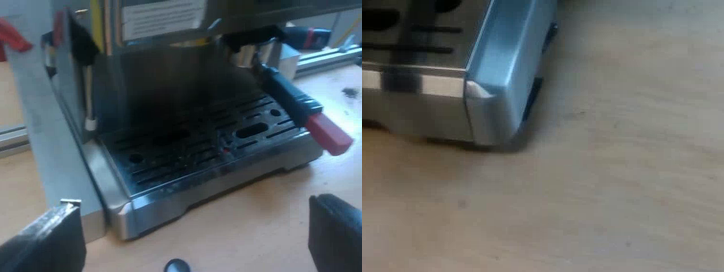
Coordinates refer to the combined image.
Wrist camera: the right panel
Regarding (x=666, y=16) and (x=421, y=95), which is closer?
(x=421, y=95)

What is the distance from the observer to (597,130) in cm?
37.9

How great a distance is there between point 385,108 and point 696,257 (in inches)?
8.34

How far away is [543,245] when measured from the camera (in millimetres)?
342

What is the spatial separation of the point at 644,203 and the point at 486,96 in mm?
112

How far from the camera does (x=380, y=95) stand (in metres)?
0.370

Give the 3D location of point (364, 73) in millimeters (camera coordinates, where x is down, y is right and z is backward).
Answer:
(-38, -109, -369)

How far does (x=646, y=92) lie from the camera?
38.8 centimetres

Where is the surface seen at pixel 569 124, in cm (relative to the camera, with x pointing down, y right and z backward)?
(-0.7, 1.7, -38.6)

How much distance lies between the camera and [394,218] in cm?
37.4

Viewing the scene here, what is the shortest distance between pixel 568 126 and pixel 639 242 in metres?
0.096

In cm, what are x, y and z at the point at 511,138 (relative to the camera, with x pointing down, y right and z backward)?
(0.2, -2.0, -36.7)

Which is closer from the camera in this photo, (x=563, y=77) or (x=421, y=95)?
(x=421, y=95)

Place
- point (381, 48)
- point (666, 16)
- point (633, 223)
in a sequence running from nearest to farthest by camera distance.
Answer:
point (633, 223), point (381, 48), point (666, 16)

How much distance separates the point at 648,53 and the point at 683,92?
42 mm

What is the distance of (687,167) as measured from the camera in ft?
1.152

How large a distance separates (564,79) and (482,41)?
75 mm

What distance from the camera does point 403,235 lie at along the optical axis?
36.6 centimetres

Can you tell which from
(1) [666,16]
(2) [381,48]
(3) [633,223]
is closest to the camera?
(3) [633,223]

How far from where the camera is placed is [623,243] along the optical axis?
1.089ft

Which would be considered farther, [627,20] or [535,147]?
[627,20]

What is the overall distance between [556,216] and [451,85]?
0.099m

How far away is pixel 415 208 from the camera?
0.375m
